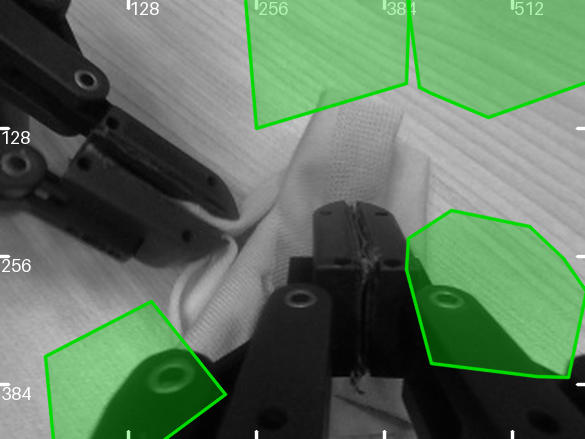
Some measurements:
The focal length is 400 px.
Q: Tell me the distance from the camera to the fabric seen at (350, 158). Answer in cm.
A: around 9.8 centimetres
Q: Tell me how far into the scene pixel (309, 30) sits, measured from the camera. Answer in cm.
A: around 16.3 centimetres
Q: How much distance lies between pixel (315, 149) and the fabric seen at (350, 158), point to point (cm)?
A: around 0.9 centimetres
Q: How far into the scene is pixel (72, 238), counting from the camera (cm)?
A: around 12.5 centimetres
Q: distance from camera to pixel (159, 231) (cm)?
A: around 9.6 centimetres
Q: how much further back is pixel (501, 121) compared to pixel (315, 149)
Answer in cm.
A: around 4.1 centimetres
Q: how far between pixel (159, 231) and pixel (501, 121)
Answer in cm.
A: around 12.3 centimetres
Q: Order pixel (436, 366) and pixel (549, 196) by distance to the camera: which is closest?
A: pixel (436, 366)
